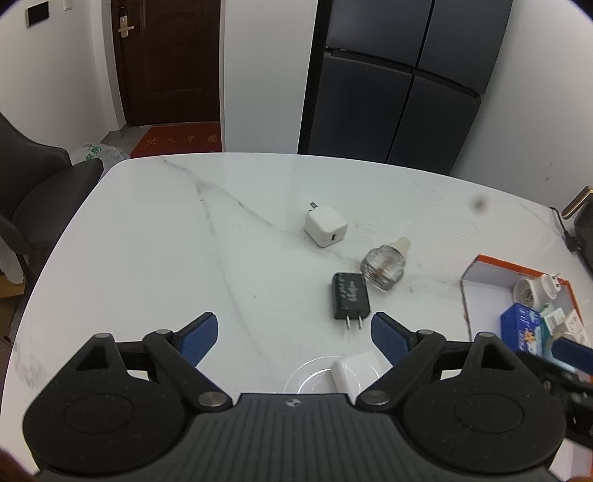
What would you say the width of the white cube charger located at (326, 226) is?
A) 66 millimeters
B) 138 millimeters
C) 45 millimeters
D) 95 millimeters
C
Can you estimate how wide the black plug charger located at (350, 300) actually is?
A) 36 millimeters
B) 63 millimeters
C) 12 millimeters
D) 21 millimeters
A
Compute the depth of the brown door in camera coordinates.
A) 1491 millimeters
B) 787 millimeters
A
What depth does the camera see the white marble table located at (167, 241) at?
A) 1419 millimeters
B) 311 millimeters
C) 664 millimeters
D) 146 millimeters
B
How do the black plug charger located at (350, 300) and the dark fridge compare, which is closer to the camera?
A) the black plug charger
B) the dark fridge
A
